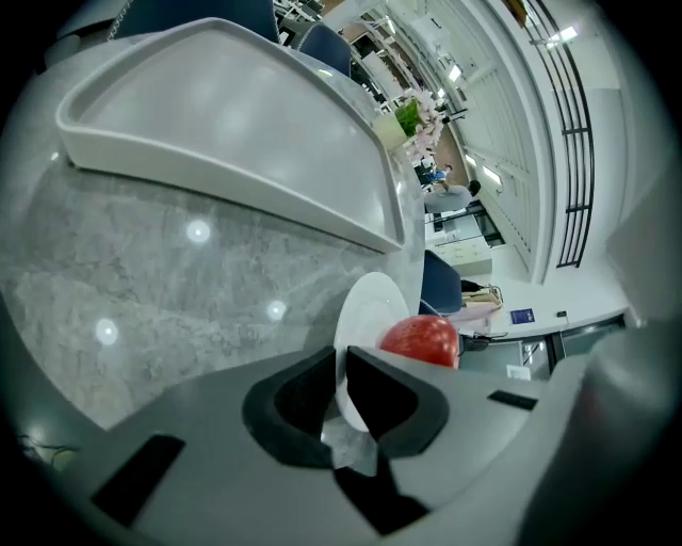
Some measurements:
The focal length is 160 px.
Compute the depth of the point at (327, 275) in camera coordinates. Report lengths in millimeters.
Around 160 mm

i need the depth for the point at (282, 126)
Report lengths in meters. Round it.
Around 0.13 m

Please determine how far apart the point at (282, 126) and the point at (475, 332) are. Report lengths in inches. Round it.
Around 130 in

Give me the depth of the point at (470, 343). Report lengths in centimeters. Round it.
Around 201 cm

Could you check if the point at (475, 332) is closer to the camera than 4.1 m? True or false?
True

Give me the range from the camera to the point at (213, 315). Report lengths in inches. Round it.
Around 3 in

